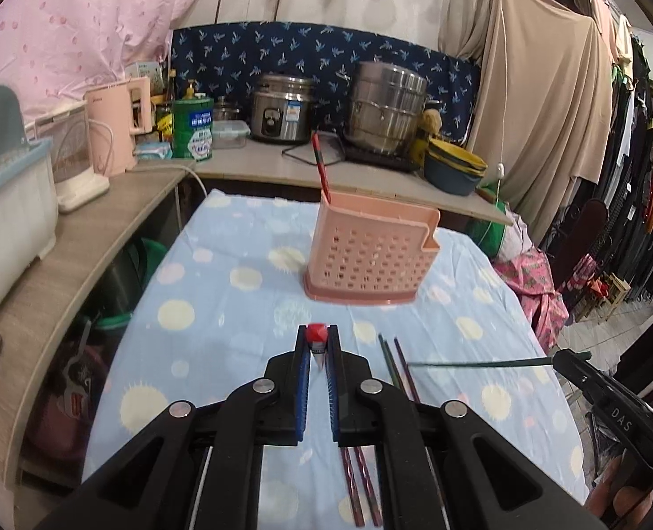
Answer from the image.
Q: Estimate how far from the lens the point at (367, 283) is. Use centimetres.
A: 38.6 centimetres
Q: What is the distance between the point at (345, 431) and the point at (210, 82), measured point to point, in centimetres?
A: 136.0 centimetres
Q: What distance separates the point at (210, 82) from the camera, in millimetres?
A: 961 millimetres
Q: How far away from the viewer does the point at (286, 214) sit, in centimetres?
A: 55.9 centimetres
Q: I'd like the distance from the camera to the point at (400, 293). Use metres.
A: 0.417 metres
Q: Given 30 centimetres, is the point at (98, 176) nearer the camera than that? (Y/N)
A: N
